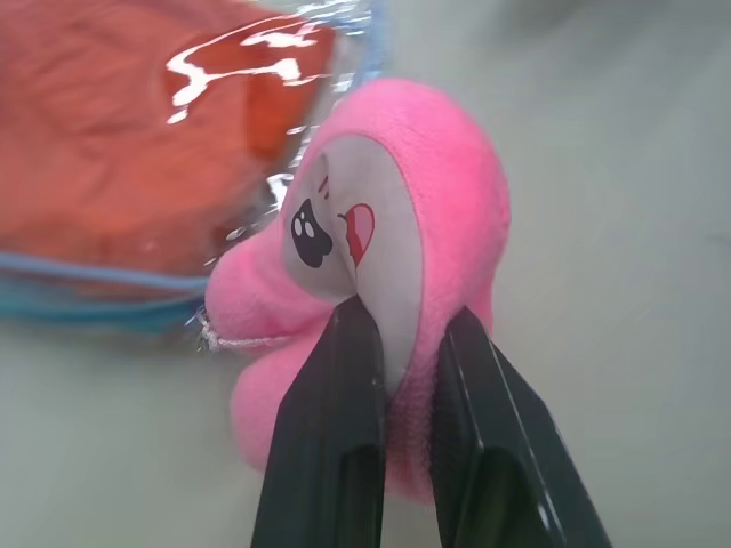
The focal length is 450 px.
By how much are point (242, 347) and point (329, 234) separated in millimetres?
50

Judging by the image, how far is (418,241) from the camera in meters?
0.07

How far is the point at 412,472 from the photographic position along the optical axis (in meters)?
0.07

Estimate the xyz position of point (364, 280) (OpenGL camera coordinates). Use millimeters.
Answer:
(0, -1, -77)

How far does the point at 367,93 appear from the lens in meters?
0.08

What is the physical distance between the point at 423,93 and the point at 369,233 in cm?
2.8

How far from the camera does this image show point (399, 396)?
0.07 meters

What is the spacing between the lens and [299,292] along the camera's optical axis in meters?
0.11

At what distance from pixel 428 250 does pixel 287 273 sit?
0.05 metres

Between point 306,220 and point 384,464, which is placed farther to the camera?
point 306,220

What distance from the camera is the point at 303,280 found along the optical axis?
10.8cm

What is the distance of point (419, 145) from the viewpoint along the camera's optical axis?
0.08 meters

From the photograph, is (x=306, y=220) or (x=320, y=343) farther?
(x=306, y=220)

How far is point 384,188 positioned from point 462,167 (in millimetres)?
14

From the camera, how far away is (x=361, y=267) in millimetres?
78

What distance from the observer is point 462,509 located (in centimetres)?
6.3

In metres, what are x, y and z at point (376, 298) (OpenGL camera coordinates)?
(0.002, -0.004, -0.074)

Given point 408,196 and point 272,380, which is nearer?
point 408,196

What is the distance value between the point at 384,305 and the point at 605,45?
8.23 inches

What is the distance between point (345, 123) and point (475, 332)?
4.5 cm

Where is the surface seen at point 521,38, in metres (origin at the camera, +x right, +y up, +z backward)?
(0.076, 0.115, -0.216)
